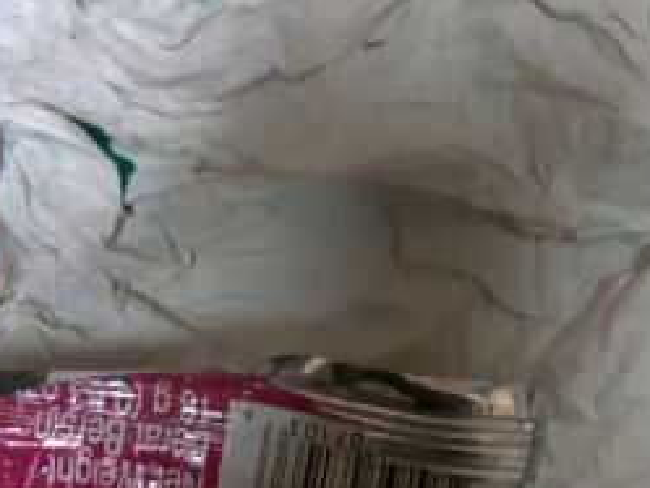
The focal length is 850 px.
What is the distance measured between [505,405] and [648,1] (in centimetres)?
4.6

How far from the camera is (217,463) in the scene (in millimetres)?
94

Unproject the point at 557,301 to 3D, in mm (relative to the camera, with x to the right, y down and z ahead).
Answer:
(28, 7, 98)

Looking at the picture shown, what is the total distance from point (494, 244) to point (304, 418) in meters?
0.029

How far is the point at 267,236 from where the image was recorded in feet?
0.350

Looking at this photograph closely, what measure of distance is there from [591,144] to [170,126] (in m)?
0.048

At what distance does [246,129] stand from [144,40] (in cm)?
1.8

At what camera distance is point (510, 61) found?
90mm

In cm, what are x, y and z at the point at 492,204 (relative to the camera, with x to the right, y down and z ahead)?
(1.9, -0.4, 9.5)

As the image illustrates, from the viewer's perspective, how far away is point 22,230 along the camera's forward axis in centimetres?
12.0

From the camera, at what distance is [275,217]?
106mm

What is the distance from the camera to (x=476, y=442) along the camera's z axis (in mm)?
90

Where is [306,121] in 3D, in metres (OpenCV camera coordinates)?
(-0.002, -0.014, 0.096)

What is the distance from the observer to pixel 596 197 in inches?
3.61

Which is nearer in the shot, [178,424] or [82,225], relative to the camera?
[178,424]

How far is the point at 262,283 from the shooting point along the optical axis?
10.8 centimetres

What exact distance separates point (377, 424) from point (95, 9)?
0.060 meters

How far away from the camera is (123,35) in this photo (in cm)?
10.6

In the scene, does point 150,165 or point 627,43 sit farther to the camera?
point 150,165

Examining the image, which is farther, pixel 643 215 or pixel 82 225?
pixel 82 225

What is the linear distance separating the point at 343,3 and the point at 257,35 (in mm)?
11
